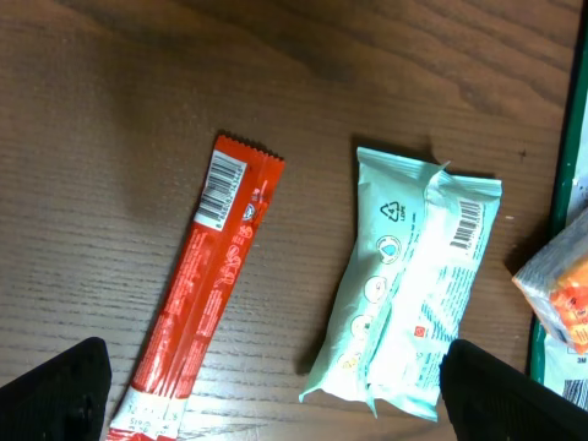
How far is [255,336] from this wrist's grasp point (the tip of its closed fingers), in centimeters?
11.1

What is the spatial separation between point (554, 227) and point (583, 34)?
104 millimetres

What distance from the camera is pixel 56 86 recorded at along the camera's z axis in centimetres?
15.9

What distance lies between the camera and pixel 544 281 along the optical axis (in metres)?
0.212

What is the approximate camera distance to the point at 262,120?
18.4 cm

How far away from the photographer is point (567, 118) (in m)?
0.226

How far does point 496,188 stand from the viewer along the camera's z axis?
0.701 feet

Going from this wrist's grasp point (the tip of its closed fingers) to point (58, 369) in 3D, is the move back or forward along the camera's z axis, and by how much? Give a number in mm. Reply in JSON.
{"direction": "back", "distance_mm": 23}

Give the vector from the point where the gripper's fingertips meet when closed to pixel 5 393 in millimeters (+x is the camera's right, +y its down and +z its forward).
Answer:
(-42, -5, -32)

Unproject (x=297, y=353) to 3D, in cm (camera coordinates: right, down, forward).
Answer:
(0.1, 7.0, 21.0)

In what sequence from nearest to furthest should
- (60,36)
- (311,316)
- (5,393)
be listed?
1. (5,393)
2. (60,36)
3. (311,316)

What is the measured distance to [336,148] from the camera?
0.642 ft

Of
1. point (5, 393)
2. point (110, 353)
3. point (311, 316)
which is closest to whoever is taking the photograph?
point (5, 393)

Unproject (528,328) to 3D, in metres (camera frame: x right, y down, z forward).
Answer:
(0.142, 0.066, 0.248)

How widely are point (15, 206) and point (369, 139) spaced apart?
0.539 ft

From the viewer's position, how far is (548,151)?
22.9 cm

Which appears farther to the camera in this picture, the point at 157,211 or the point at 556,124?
the point at 556,124

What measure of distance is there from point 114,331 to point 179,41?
135mm

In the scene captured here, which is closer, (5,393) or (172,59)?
(5,393)

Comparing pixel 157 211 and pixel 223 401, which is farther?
pixel 223 401

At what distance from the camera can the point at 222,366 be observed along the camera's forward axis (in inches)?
7.88

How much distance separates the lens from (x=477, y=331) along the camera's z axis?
23.8cm

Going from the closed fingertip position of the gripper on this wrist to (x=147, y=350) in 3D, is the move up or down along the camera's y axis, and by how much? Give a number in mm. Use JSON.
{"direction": "down", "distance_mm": 27}

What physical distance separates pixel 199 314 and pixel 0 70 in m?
0.132

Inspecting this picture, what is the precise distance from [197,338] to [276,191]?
7.9cm

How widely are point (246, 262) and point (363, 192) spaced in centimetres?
6.5

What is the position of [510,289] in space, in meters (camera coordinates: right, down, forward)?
(0.126, 0.041, 0.239)
